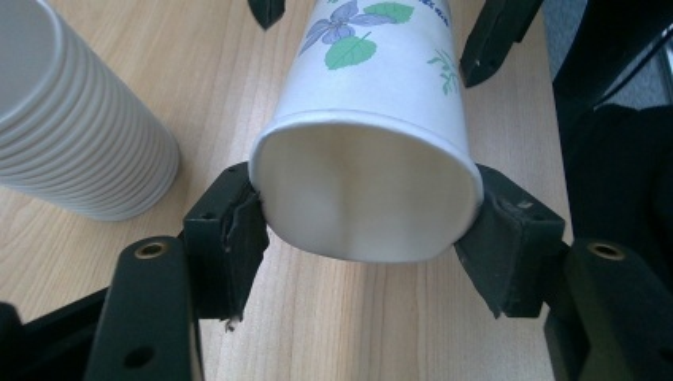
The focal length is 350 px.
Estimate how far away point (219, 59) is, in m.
0.25
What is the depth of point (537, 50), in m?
0.24
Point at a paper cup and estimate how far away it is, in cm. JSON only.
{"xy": [365, 177], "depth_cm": 8.0}
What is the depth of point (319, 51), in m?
0.08
